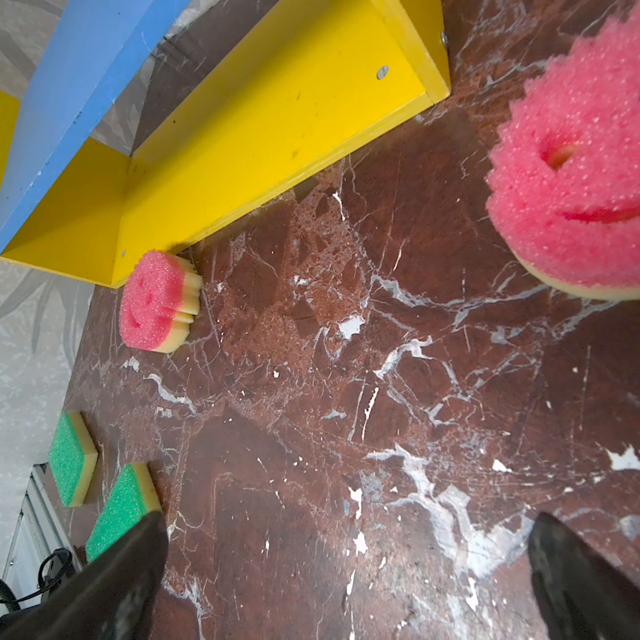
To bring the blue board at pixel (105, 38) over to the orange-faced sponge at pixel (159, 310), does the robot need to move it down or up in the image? down
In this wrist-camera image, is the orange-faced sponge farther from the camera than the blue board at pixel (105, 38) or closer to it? farther
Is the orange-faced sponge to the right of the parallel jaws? nope
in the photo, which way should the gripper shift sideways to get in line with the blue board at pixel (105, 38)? left
